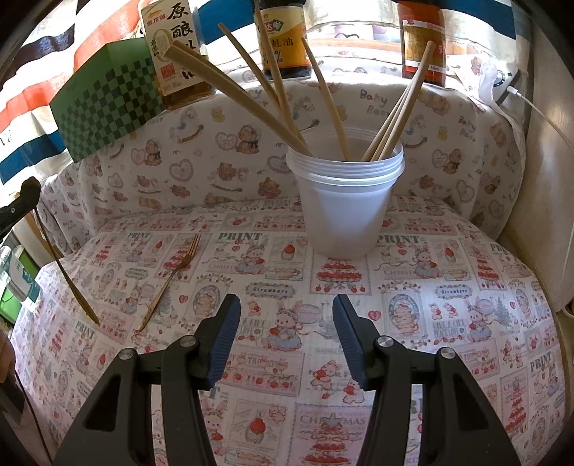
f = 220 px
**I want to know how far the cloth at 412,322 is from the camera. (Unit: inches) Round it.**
6 in

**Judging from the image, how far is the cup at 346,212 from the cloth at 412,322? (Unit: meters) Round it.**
0.11 m

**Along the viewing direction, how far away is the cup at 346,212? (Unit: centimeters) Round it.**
16 cm

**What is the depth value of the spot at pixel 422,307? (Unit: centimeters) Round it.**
16 cm

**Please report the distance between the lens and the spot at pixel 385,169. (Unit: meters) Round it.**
0.13 m

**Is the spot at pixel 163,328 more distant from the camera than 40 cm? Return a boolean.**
false

